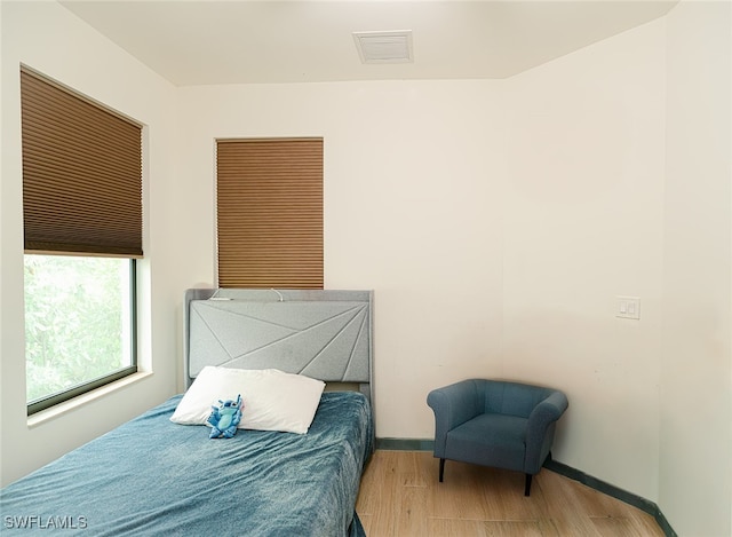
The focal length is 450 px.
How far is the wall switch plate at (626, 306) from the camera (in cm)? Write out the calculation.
Endpoints: (615, 308), (640, 308)
True size: about 14.4 cm
Size in pixels = 640 - 615 = 25 px
Distance from the camera = focal length * true size / size in pixels = 450 * 14.4 / 25 = 259.2 cm
